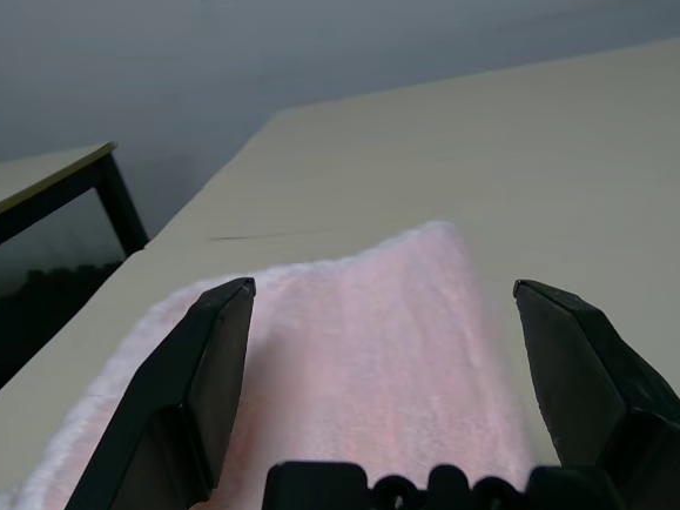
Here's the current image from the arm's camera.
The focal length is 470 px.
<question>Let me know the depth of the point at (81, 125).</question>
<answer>141 cm</answer>
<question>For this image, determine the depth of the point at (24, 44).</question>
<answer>131 cm</answer>
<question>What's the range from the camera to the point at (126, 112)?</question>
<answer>136 cm</answer>
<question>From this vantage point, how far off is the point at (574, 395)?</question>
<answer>9 cm</answer>
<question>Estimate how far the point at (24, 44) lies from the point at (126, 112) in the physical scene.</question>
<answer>33 cm</answer>
